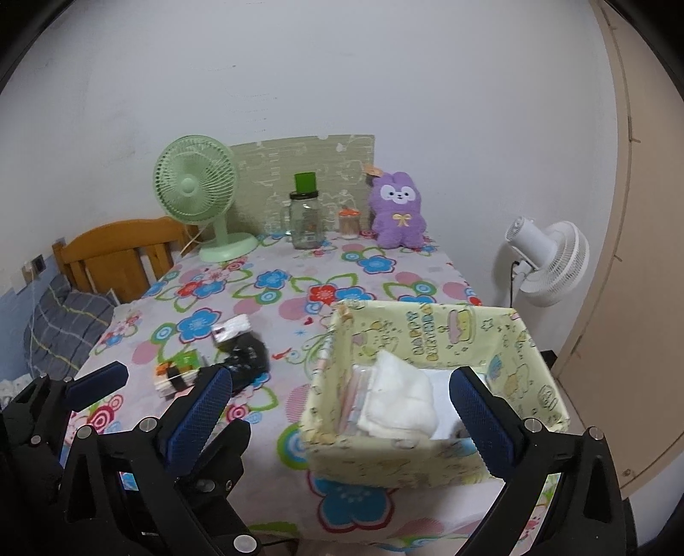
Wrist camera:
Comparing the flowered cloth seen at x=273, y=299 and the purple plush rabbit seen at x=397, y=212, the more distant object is the purple plush rabbit.
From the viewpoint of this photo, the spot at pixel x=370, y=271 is 52.9 cm away.
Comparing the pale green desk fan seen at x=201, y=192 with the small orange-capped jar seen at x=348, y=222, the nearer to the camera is the pale green desk fan.
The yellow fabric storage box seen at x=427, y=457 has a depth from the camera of 13.7 cm.
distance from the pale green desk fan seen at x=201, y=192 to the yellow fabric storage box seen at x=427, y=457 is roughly 58.8 cm
